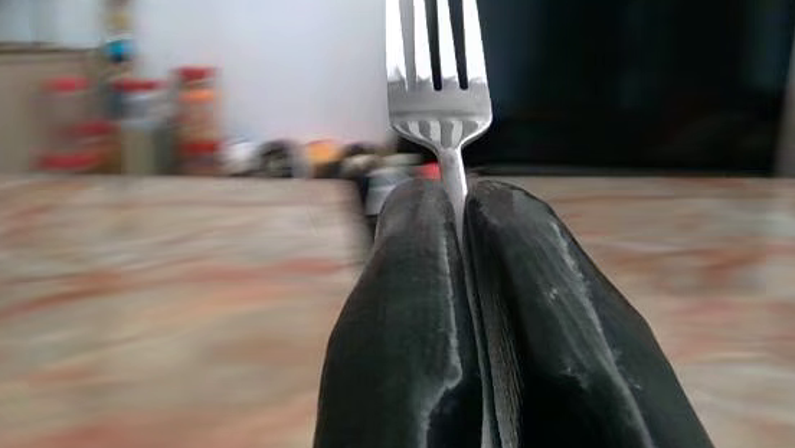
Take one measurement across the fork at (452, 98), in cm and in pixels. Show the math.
Actual span ≈ 2.2 cm
Edges: (390, 106), (488, 94)
Span in the image = √((488 − 390)² + (106 − 94)²) = 99 px
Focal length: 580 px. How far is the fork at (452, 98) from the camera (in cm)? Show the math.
Distance from the camera = focal length × actual span / span in the image = 580 × 2.2 / 99 = 12.9 cm
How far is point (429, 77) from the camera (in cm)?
12.9
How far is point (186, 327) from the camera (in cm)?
42.5
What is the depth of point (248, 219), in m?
0.783
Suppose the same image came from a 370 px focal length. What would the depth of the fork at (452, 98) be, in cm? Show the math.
Distance from the camera = focal length × actual span / span in the image = 370 × 2.2 / 99 = 8.2 cm
